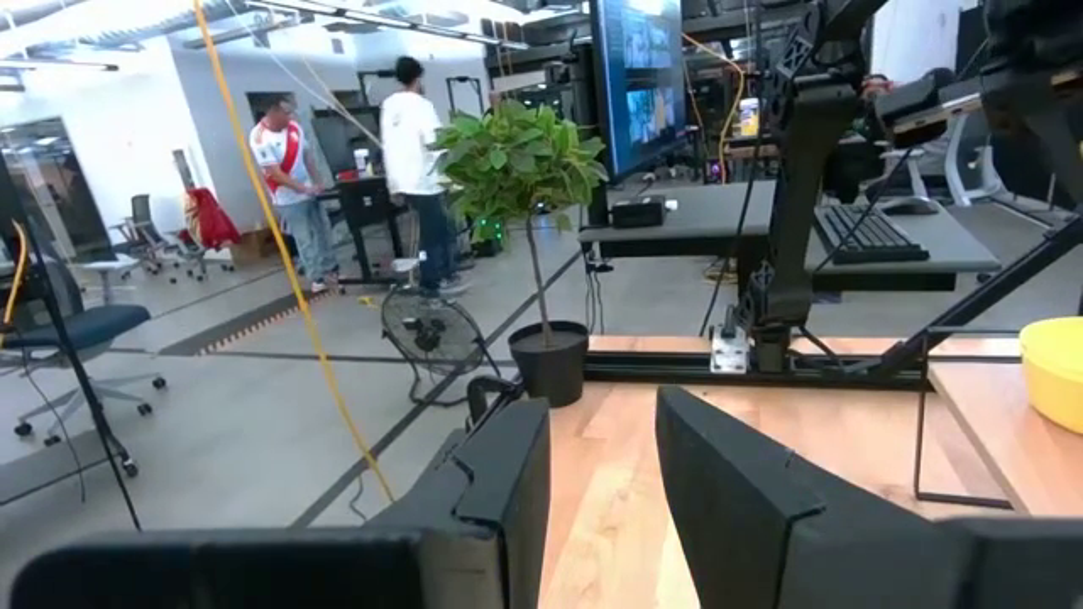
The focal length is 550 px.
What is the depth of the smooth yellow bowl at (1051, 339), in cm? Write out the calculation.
Real size ≈ 7.4 cm
Edge pixels: (1051, 320), (1051, 420)
Size in pixels = 420 − 320 = 100 px
Distance = focal length × real size / size in pixels = 550 × 7.4 / 100 = 40.7 cm
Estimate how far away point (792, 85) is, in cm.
56.1
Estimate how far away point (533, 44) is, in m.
5.378
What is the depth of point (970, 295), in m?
0.674
